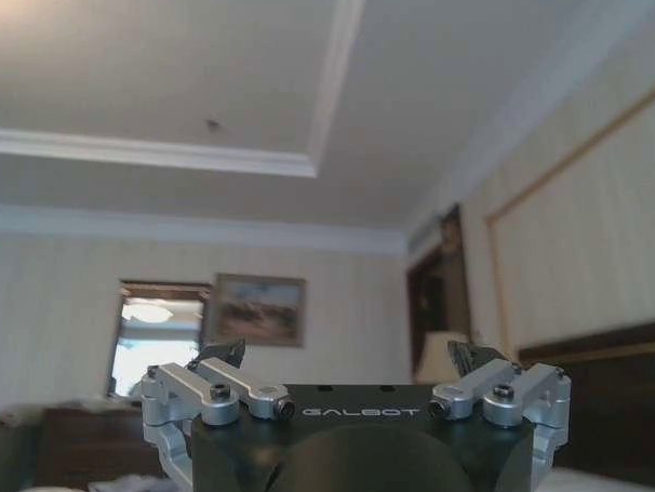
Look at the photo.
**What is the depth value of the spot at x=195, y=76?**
7.5ft

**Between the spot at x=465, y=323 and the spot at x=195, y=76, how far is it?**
7.2ft

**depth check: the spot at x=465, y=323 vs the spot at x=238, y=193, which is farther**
the spot at x=238, y=193

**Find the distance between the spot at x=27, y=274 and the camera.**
11.2ft

